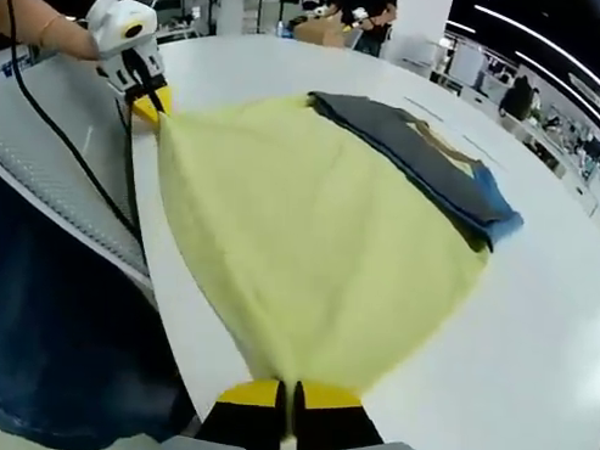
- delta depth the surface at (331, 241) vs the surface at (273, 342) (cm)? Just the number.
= 5.5
